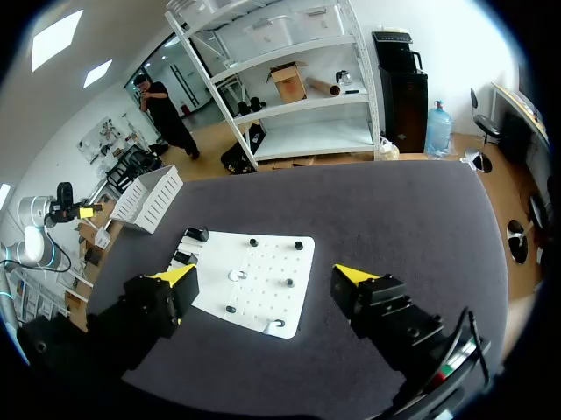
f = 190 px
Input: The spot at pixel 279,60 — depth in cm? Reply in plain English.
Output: 127.9cm or so.
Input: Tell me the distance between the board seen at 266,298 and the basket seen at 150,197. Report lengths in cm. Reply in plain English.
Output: 44.8cm
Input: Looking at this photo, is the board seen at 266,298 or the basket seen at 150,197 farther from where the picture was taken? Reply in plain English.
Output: The basket is farther.
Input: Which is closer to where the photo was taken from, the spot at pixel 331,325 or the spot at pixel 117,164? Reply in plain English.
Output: The spot at pixel 331,325 is nearer the lens.
